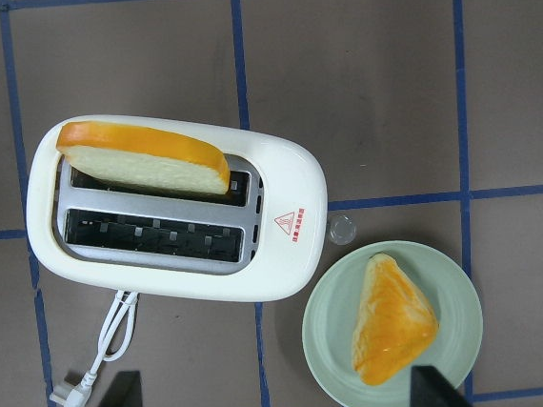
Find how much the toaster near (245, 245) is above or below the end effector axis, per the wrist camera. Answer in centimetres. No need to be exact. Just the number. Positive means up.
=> 2
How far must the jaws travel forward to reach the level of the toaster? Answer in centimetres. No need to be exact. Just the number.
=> 17
